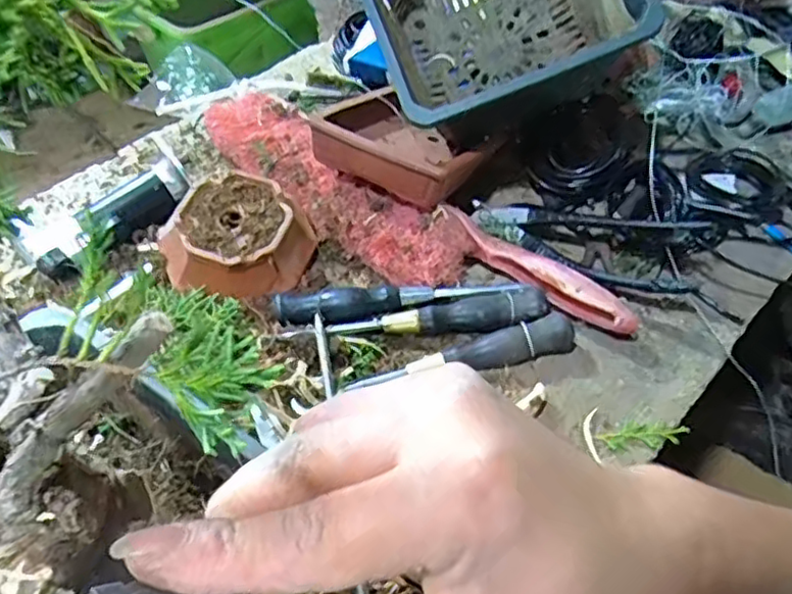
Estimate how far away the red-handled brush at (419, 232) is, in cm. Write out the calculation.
Edges: (215, 102), (625, 335)
Physical size across the line of sight ~ 34.4 cm
Apparent size = sqrt((625 - 215)**2 + (335 - 102)**2) = 472 px
Focal length ~ 680 px
Distance = focal length * physical size / apparent size = 680 * 34.4 / 472 = 49.6 cm
